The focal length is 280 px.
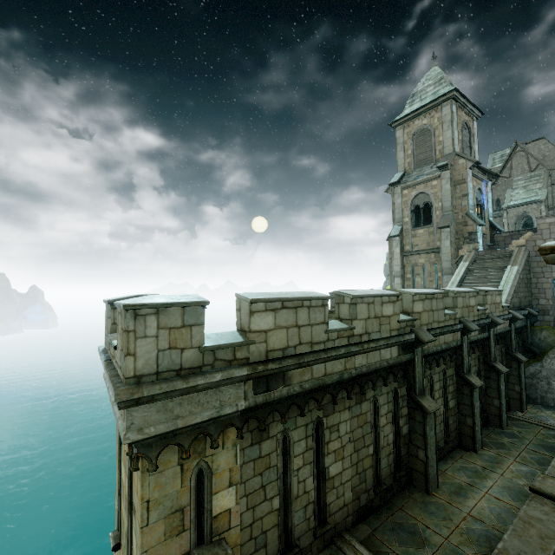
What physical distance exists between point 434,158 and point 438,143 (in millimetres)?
1180

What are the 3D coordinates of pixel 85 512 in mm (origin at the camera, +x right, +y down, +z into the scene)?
(-30348, 37199, 43844)

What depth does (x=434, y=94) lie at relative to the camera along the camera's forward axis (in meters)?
24.1

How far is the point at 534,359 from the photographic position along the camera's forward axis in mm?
15281

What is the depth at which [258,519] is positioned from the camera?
556 cm

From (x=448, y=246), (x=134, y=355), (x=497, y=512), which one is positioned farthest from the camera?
(x=448, y=246)

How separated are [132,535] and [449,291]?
1166 cm

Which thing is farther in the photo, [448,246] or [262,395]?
[448,246]

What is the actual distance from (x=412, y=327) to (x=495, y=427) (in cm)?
791

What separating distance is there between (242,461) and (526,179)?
56660mm

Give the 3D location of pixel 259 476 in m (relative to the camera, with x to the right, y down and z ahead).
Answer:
(-0.36, 4.03, 5.62)

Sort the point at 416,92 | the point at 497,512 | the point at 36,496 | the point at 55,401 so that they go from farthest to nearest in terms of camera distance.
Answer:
1. the point at 55,401
2. the point at 36,496
3. the point at 416,92
4. the point at 497,512

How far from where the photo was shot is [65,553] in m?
37.9

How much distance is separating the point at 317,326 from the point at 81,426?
7144 cm

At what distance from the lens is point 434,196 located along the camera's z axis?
74.7 feet

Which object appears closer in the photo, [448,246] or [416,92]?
[448,246]

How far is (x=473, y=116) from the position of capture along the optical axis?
2470 centimetres

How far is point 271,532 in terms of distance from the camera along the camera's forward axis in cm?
572

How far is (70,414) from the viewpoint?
61000 mm

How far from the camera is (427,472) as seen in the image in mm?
8242

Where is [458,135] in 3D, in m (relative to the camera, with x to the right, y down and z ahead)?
(14.81, -11.62, 22.73)

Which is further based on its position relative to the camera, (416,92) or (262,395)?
(416,92)

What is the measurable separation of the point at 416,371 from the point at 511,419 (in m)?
8.52
